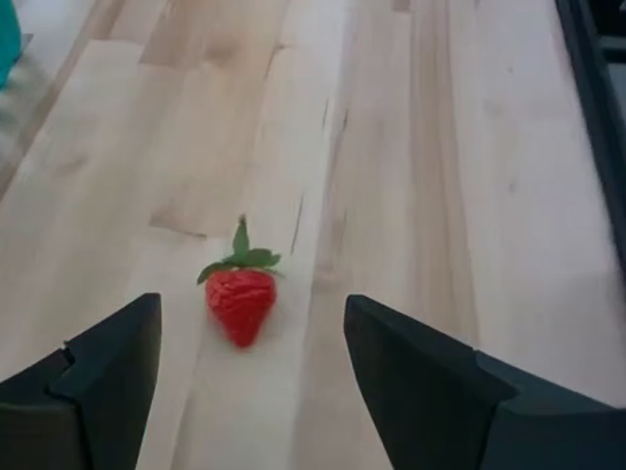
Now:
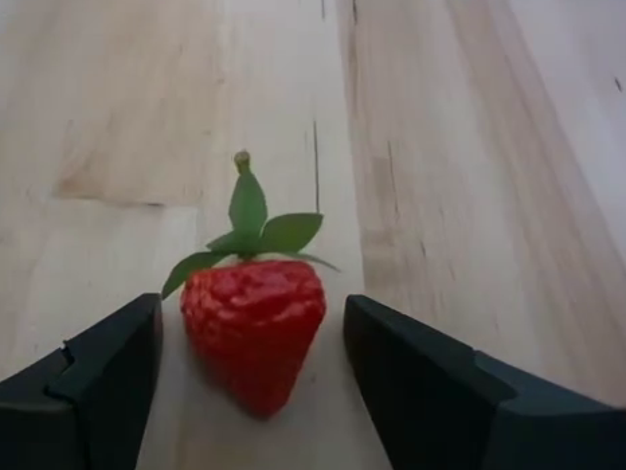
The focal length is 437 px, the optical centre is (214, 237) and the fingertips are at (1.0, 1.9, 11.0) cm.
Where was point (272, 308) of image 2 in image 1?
[243, 291]
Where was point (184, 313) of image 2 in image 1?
[206, 290]
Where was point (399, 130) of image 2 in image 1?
[354, 204]
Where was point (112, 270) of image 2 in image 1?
[174, 270]
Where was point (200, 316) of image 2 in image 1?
[212, 291]
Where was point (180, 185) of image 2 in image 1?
[217, 225]
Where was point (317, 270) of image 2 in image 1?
[274, 277]
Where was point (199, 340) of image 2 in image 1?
[210, 303]
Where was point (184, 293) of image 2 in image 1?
[207, 281]
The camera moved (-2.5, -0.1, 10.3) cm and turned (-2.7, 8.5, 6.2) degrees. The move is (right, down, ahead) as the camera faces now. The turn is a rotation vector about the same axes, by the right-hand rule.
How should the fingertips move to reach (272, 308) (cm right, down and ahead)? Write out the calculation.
Match in image 1: (243, 291)
Lens distortion: small
Without the rotation = (243, 291) rotated by (2.7, -8.5, -6.2) degrees = (183, 270)
Shift in x = 183 - 272 = -89 px
Pixels from centre = 183 - 214 = -31 px
Depth = (focal length * move right - pixels from centre * move ahead) / shift = (437 * (-2.5) - (-31) * 10.3) / (-89) = (-1092.5 - (-319.3)) / (-89) = -773.2 / (-89) = 8.7 cm
Right of the camera = (x - centre x) * depth / focal length = (272 - 214) * 8.7 / 437 = 1.2 cm
Down from the camera = (y - centre y) * depth / focal length = (308 - 237) * 8.7 / 437 = 1.4 cm
From the fingertips = (right, down, depth) - fingertips = (1.2, 1.4, 8.7) - (1.0, 1.9, 11.0) = (0.2, -0.5, -2.3) cm
Between the fingers? maybe
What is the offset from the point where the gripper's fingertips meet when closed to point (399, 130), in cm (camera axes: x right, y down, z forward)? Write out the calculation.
Match in image 1: (354, 204)
Lens distortion: small
Without the rotation = (354, 204) rotated by (2.7, -8.5, -6.2) degrees = (281, 174)
Shift in x = 281 - 399 = -118 px
Pixels from centre = 281 - 214 = 67 px
Depth = (focal length * move right - pixels from centre * move ahead) / shift = (437 * (-2.5) - 67 * 10.3) / (-118) = (-1092.5 - 690.1) / (-118) = -1782.6 / (-118) = 15.1 cm
Right of the camera = (x - centre x) * depth / focal length = (399 - 214) * 15.1 / 437 = 6.4 cm
Down from the camera = (y - centre y) * depth / focal length = (130 - 237) * 15.1 / 437 = -3.7 cm
From the fingertips = (right, down, depth) - fingertips = (6.4, -3.7, 15.1) - (1.0, 1.9, 11.0) = (5.4, -5.6, 4.1) cm
Between the fingers? no
